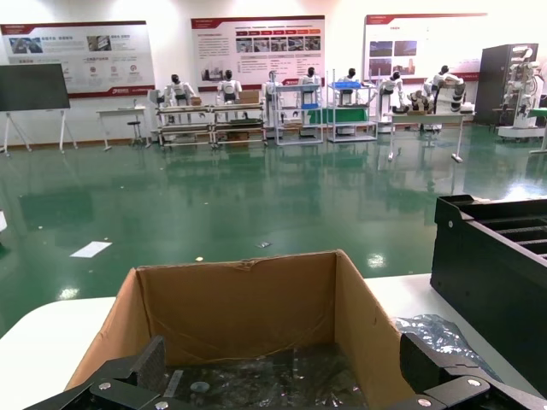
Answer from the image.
Question: How much greater is the camera distance to the point at 457,38 than to the box floor located at 282,384? Report lengths in meters. Use a full sentence.
Answer: The point at 457,38 sits deeper in the scene than the box floor located at 282,384, by 6.61 m.

Question: Tell me the distance between the camera and the point at 42,95. Report lengths in meters. Tell me briefly.
Answer: The point at 42,95 sits 5.70 m from the camera.

Question: Give me the range from the camera to the point at 138,69. Report lengths in meters. Use a full sentence.
Answer: As far as I can tell, the point at 138,69 is 6.37 m from the camera.

Question: Now determine: the point at 455,46 or the point at 369,225, which is farther from the camera? Use a full sentence.
Answer: Comparing how far the point at 455,46 and the point at 369,225 are from the camera, the farther is the point at 455,46.

